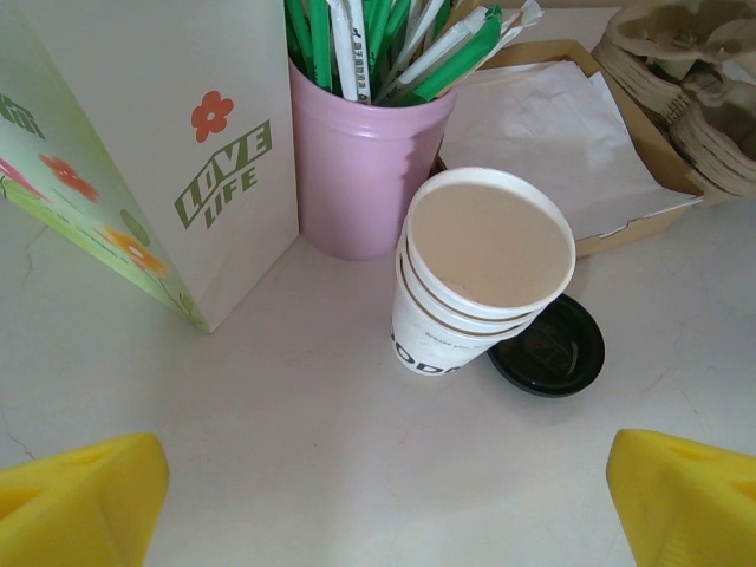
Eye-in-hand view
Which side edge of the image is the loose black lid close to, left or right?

Right

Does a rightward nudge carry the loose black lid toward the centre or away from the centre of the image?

Away from the centre

